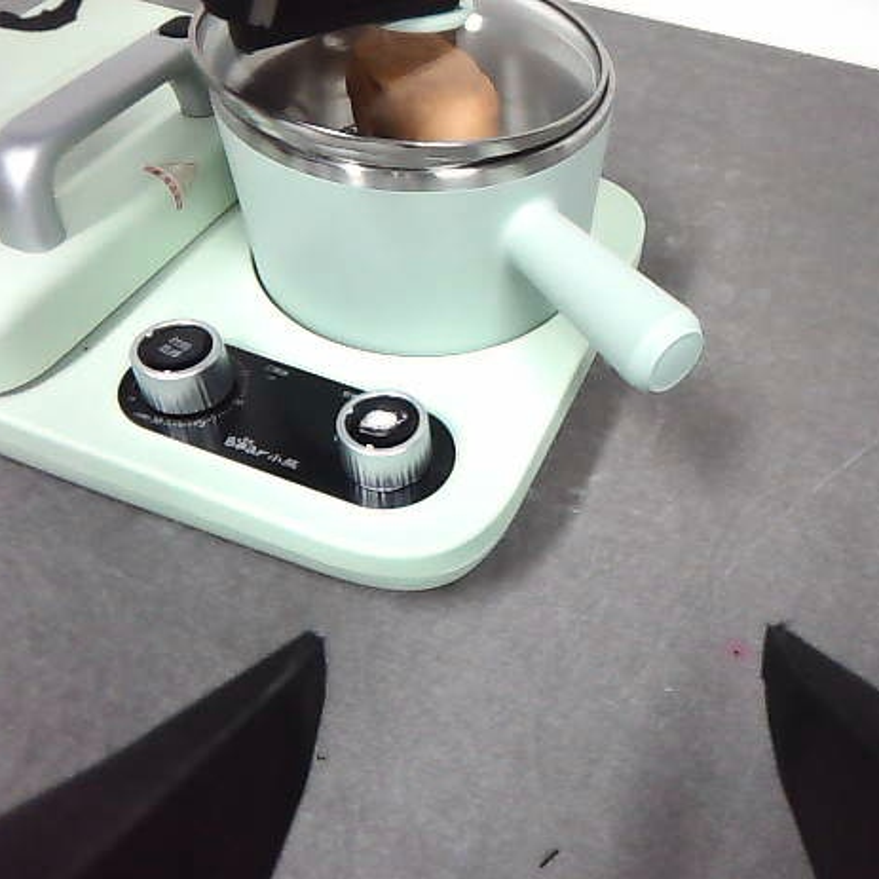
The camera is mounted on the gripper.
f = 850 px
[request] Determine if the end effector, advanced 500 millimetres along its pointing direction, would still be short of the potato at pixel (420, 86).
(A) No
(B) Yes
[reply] (A)
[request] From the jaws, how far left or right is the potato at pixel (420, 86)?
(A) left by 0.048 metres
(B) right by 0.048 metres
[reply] (A)
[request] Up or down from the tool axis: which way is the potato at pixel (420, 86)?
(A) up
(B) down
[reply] (A)
